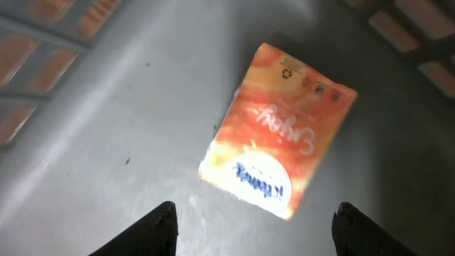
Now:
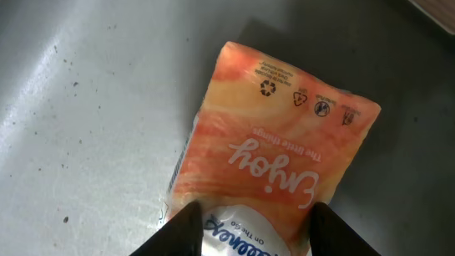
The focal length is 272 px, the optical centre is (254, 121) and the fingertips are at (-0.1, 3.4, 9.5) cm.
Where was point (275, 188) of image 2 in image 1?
[284, 139]
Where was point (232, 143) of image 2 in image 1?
[260, 107]
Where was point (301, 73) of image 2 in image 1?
[308, 67]
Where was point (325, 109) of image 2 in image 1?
[321, 90]
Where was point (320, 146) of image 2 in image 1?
[317, 113]
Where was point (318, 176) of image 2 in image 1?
[314, 133]
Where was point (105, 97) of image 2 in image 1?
[167, 75]
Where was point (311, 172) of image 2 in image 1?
[310, 129]
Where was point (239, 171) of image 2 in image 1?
[262, 126]
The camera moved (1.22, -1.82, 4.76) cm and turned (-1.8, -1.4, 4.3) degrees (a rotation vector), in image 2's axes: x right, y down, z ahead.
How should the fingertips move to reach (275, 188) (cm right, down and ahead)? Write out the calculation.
In image 1: (284, 139)
Lens distortion: small
Corrected for the turn = (284, 139) rotated by (1.8, 1.4, -4.3) degrees = (292, 128)
Disparity in y = 128 - 188 = -60 px
Pixels from centre = 128 - 121 = 7 px
Depth = (focal length · move down - pixels from centre · move ahead) / disparity = (272 · (-1.82) - 7 · 4.76) / (-60) = (-495.04 - 33.32) / (-60) = -528.36 / (-60) = 8.8 cm
Right of the camera = (x - centre x) · depth / focal length = (275 - 254) · 8.8 / 272 = 0.7 cm
Down from the camera = (y - centre y) · depth / focal length = (188 - 121) · 8.8 / 272 = 2.2 cm
From the fingertips = (right, down, depth) - fingertips = (0.7, 2.2, 8.8) - (-0.1, 3.4, 9.5) = (0.8, -1.2, -0.7) cm
Between the fingers? maybe
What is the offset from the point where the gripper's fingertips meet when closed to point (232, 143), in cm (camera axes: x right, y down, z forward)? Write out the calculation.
In image 1: (260, 107)
Lens distortion: small
Corrected for the turn = (260, 107) rotated by (1.8, 1.4, -4.3) degrees = (265, 98)
Disparity in y = 98 - 143 = -45 px
Pixels from centre = 98 - 121 = -23 px
Depth = (focal length · move down - pixels from centre · move ahead) / disparity = (272 · (-1.82) - (-23) · 4.76) / (-45) = (-495.04 - (-109.48)) / (-45) = -385.56 / (-45) = 8.6 cm
Right of the camera = (x - centre x) · depth / focal length = (232 - 254) · 8.6 / 272 = -0.7 cm
Down from the camera = (y - centre y) · depth / focal length = (143 - 121) · 8.6 / 272 = 0.7 cm
From the fingertips = (right, down, depth) - fingertips = (-0.7, 0.7, 8.6) - (-0.1, 3.4, 9.5) = (-0.6, -2.7, -0.9) cm
Between the fingers? no
